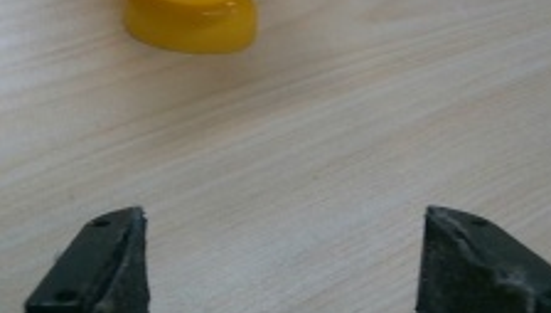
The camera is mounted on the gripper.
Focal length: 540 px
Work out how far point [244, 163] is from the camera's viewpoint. 17.3 cm.
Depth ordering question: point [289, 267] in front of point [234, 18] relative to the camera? Yes.
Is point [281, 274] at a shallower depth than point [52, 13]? Yes.
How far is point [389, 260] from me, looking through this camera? 16.1 cm.
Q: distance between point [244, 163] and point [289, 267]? 3.9 cm.
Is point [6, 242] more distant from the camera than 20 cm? No.
